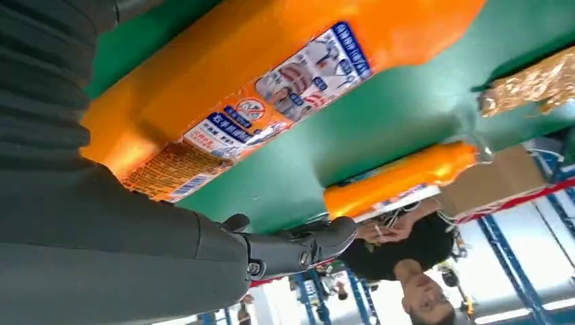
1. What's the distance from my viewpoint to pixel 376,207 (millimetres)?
541 mm.
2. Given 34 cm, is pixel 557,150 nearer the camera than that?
No.
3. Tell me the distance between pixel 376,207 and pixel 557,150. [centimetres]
50.4 cm.
